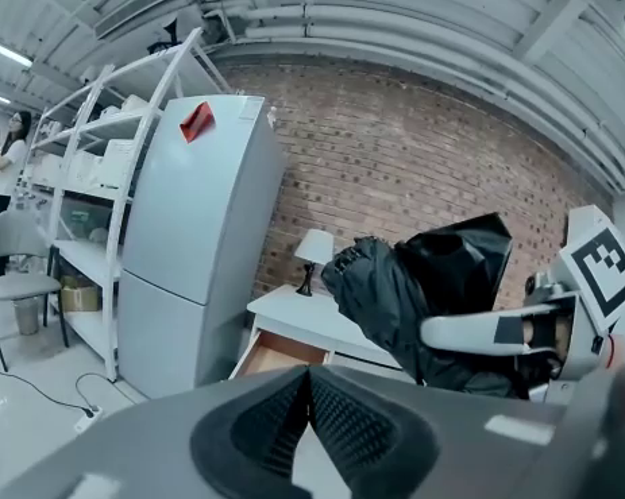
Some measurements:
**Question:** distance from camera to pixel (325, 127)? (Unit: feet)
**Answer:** 4.3 ft

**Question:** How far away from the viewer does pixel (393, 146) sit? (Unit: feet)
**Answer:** 4.1 ft

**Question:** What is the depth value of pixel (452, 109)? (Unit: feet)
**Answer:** 4.0 ft

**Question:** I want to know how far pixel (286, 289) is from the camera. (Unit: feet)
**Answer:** 3.7 ft

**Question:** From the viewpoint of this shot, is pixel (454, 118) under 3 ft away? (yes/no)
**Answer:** no

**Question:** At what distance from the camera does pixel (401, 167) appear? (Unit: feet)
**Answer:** 4.1 ft

